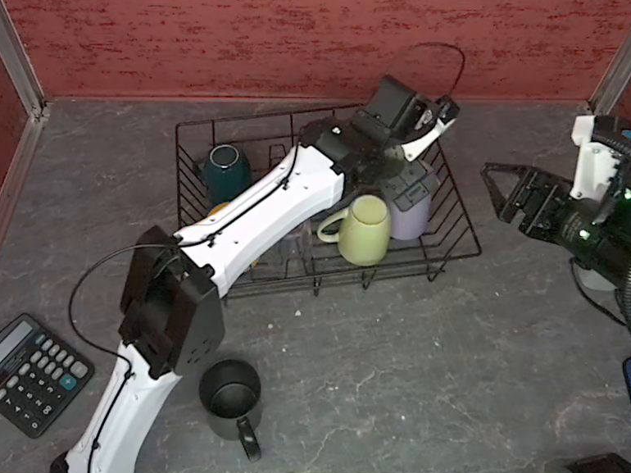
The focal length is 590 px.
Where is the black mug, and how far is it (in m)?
(230, 389), 0.852 m
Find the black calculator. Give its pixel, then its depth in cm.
(31, 375), 85.3 cm
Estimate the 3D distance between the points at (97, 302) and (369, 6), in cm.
69.7
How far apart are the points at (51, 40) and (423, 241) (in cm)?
80.1
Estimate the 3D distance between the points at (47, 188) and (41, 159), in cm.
7.3
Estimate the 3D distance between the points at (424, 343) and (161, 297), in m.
0.497
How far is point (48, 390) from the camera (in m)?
0.844
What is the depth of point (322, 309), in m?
0.946
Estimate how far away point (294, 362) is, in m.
0.892
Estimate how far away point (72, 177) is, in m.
1.115
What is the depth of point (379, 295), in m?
0.965
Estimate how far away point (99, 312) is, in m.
0.938
